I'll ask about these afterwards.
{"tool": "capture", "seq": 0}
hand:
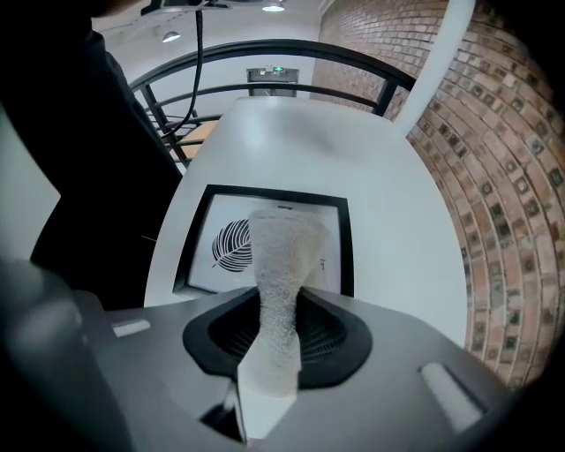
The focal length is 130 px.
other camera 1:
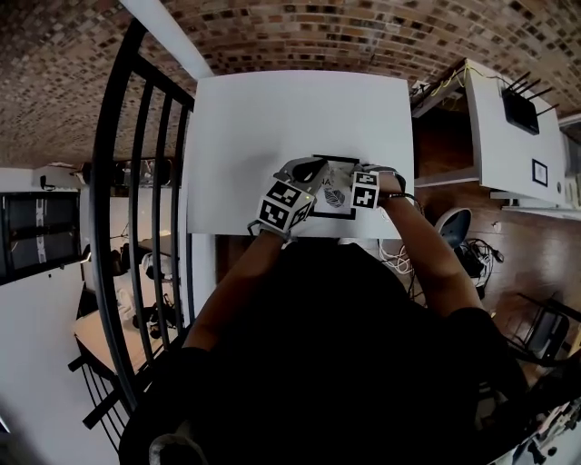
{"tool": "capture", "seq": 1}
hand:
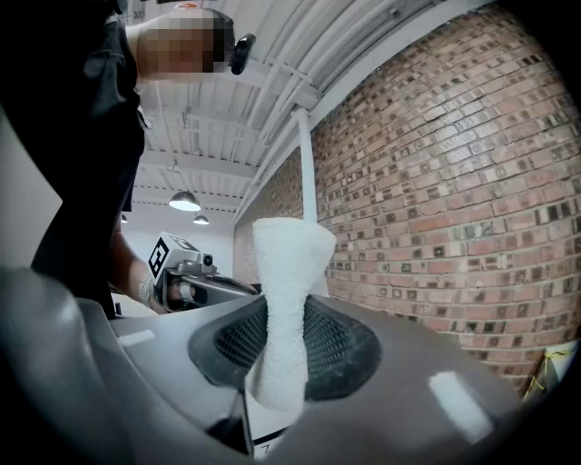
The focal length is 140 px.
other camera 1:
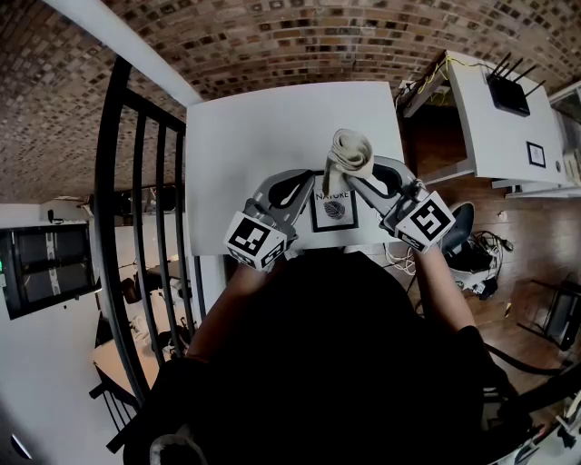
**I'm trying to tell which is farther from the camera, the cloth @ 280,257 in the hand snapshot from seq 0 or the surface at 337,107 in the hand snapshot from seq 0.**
the surface at 337,107 in the hand snapshot from seq 0

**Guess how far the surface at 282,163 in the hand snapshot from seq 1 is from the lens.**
176 cm

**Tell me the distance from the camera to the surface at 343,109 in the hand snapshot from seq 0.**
34 cm

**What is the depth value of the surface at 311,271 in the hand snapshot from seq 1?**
11 cm

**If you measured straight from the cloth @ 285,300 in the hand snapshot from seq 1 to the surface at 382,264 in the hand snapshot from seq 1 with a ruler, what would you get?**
70 cm

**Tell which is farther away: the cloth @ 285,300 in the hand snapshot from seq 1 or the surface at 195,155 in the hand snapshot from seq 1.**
the surface at 195,155 in the hand snapshot from seq 1

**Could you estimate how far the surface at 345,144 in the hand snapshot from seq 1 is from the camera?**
85 cm

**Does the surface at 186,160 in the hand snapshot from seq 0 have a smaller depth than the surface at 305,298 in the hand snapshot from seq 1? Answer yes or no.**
no

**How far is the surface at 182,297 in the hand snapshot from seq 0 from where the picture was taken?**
12 cm

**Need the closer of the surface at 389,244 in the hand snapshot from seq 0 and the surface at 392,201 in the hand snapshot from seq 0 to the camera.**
the surface at 389,244 in the hand snapshot from seq 0

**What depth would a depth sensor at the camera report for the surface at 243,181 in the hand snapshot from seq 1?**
321 cm

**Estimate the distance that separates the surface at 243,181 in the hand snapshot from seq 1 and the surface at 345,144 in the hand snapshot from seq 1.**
289 cm

